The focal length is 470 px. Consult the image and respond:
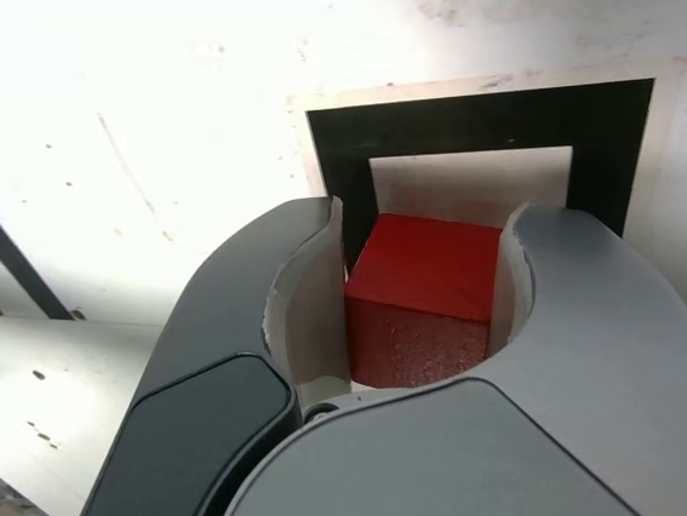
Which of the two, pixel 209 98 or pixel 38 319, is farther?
pixel 38 319

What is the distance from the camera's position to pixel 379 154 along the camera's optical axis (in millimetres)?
154

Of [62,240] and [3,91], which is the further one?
[62,240]

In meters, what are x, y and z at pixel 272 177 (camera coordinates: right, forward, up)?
(-0.026, 0.171, 0.029)

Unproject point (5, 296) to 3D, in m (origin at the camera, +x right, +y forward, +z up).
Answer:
(-0.194, 0.268, -0.022)

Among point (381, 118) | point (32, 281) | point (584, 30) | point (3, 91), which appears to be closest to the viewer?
point (584, 30)

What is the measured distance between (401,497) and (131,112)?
0.160 meters

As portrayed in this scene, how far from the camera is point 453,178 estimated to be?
0.505 feet

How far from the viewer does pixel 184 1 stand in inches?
5.33

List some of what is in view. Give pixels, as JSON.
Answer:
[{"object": "cube", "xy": [424, 281]}]

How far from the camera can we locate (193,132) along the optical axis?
0.165 meters

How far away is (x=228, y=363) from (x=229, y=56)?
107 millimetres

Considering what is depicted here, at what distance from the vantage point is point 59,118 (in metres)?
0.174

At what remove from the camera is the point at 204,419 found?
0.217 ft

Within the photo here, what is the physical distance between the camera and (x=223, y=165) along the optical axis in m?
0.172

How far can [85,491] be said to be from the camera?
0.488 meters

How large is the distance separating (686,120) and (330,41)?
10.0cm

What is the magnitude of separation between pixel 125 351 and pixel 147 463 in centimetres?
24.1
